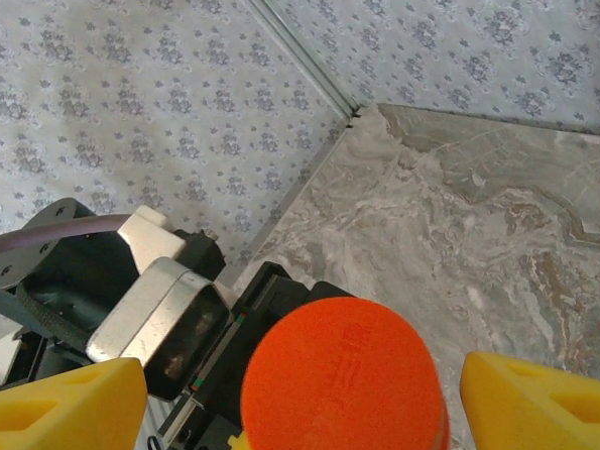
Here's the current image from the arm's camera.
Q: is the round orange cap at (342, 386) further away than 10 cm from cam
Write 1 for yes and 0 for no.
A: 0
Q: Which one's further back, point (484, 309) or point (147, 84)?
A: point (147, 84)
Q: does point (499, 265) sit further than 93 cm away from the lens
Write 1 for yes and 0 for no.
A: 0
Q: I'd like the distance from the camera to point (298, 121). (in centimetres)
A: 86.8
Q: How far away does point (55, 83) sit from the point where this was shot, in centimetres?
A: 61.9
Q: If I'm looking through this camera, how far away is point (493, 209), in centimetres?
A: 52.9
